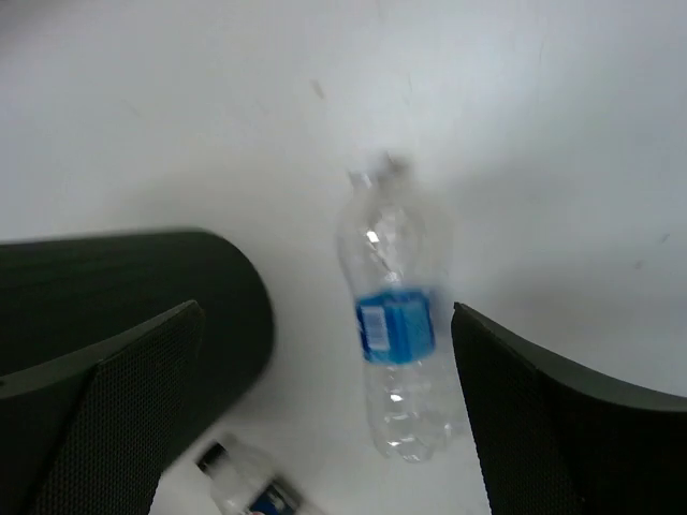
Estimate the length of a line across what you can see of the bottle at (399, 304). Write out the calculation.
Actual span ≈ 26.9 cm
Endpoints: (388, 159), (412, 461)
Apparent span = √((412 - 388)² + (461 - 159)²) = 303 px
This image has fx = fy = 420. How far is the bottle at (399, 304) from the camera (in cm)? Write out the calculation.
Distance from the camera = focal length · actual span / apparent span = 420 · 26.9 / 303 = 37.3 cm
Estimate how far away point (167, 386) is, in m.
0.120
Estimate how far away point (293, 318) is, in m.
0.402
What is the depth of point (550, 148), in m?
0.292
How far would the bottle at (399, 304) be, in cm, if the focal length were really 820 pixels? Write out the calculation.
Distance from the camera = focal length · actual span / apparent span = 820 · 26.9 / 303 = 72.8 cm
